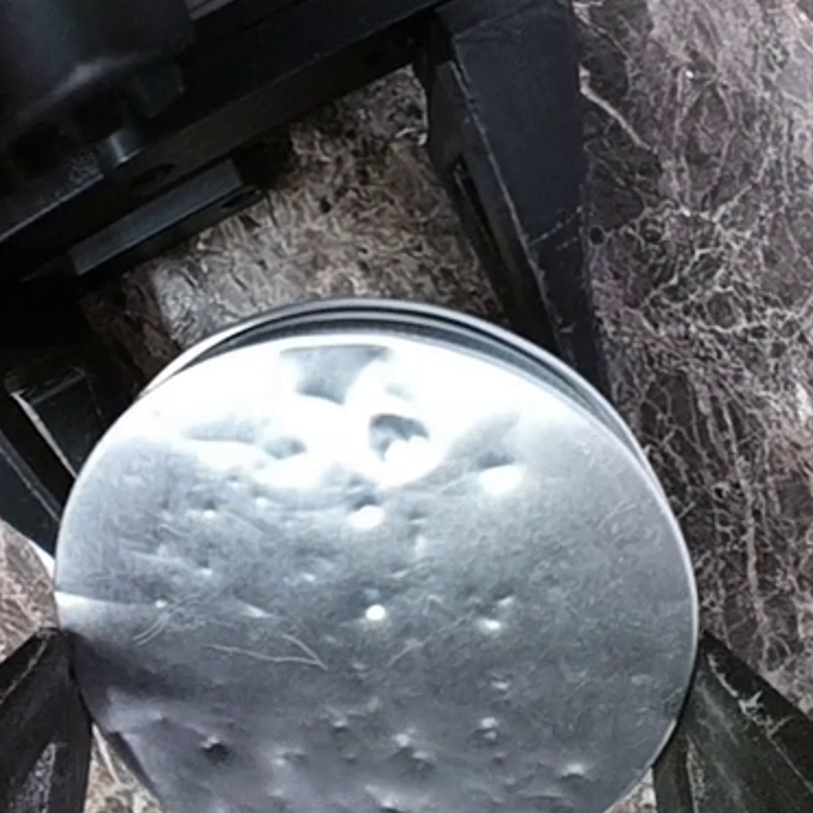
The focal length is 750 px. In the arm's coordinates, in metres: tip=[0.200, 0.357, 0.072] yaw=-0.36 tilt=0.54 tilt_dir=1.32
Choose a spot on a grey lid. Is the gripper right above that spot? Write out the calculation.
Grey lid: pixel (374, 575)
Spot straight below the gripper: (368, 678)
Error right in the picture ≈ 0.001 m
Error up in the picture ≈ 0.019 m
Picture right, in the arm's axes = (cos(yaw), sin(yaw)) = (cos(-0.36), sin(-0.36)) = (0.936, -0.352)
Picture up, in the arm's axes = (-sin(yaw), cos(yaw)) = (0.352, 0.936)
Move = error right * picture right + error up * picture up = 0.001 * (0.936, -0.352) + 0.019 * (0.352, 0.936) = (0.008, 0.017) m
New position = tip + move = (0.200, 0.357) + (0.008, 0.017) = (0.208, 0.374) m
Distance to move = sqrt(0.008^2 + 0.017^2) = 0.019 m
Lined up (within 0.02 m)? 0.019 < 0.02, so yes
